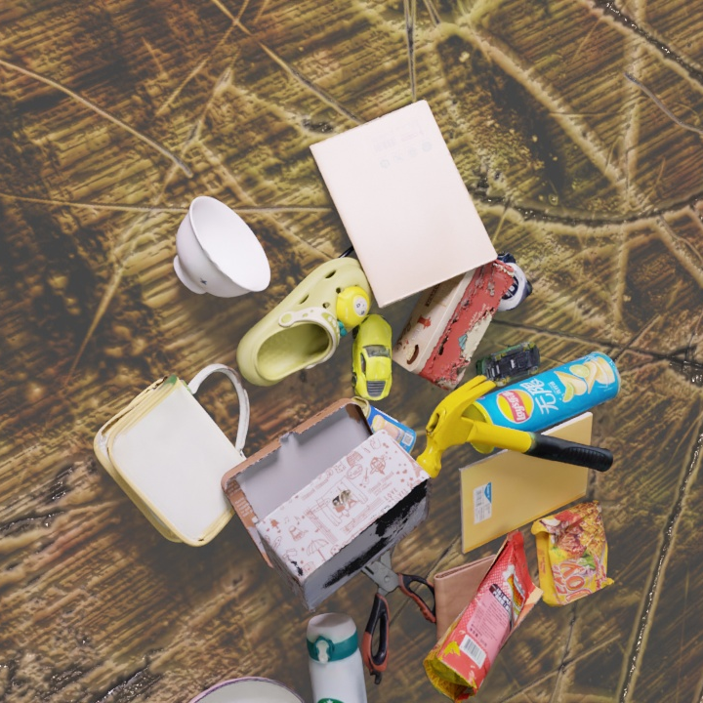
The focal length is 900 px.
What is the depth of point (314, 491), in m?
0.903
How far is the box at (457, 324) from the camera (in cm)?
107.7
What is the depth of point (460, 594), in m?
1.159
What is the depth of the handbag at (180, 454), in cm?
98.9
